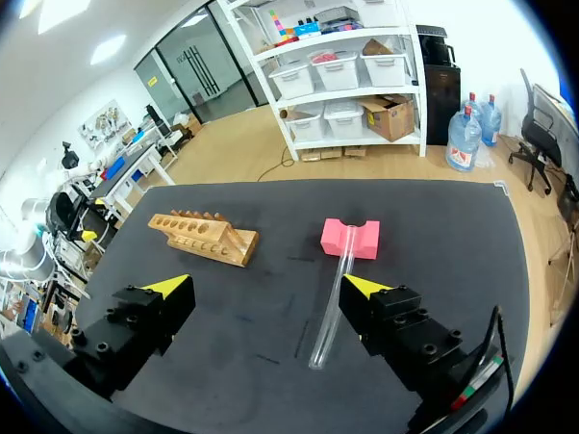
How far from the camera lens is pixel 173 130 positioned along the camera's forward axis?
3.417 m

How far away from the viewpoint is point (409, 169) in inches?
51.69

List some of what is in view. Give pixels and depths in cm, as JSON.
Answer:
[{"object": "rack", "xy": [204, 237], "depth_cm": 29.2}, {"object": "pink block", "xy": [367, 241], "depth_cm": 25.6}, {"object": "tube", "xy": [331, 311], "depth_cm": 24.7}]

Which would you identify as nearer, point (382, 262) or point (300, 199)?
point (382, 262)

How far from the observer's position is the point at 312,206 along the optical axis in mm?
380

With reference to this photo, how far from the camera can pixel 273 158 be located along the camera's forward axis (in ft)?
6.571

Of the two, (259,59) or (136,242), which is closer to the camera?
(136,242)

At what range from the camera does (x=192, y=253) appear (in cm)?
39.9

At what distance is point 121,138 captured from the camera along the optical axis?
3.139 meters

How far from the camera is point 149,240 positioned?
490 millimetres

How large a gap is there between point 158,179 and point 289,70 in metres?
2.884

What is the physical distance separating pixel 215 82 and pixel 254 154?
88.50 inches

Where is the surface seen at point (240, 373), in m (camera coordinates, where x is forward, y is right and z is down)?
(0.220, -0.063, 0.226)

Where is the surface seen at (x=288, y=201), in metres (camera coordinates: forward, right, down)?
(0.409, -0.003, -0.031)

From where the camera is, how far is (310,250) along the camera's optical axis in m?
0.323

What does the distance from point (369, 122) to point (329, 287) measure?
5.012ft

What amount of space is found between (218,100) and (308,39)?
10.274 ft

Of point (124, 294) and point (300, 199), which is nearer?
point (124, 294)
